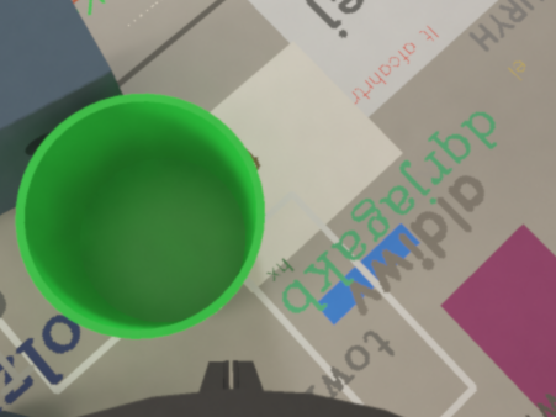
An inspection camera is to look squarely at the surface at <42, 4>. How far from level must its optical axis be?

90°.

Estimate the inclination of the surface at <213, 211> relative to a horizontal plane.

0°.

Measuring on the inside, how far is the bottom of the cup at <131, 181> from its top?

2.9 in.

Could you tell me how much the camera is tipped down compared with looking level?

79°.

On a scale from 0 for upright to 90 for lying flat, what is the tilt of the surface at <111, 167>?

2°.

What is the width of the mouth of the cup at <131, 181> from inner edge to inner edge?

3.1 in.

